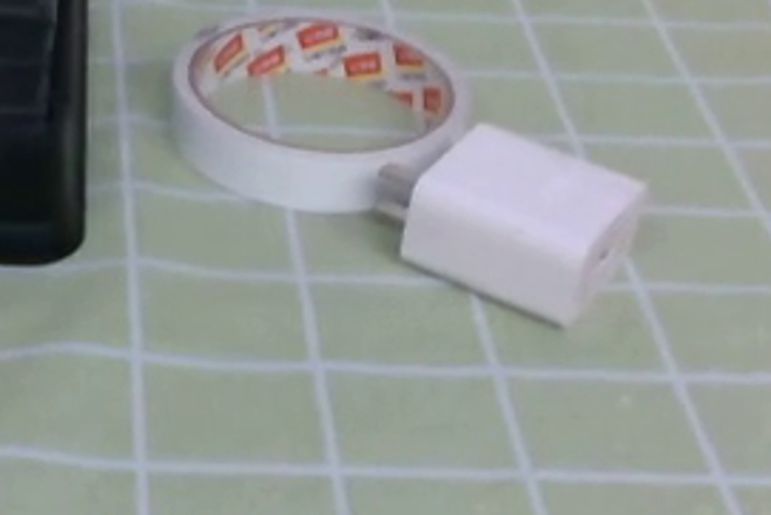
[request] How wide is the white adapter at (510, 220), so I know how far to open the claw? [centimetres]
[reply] 4.5
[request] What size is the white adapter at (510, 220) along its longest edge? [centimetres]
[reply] 7.0
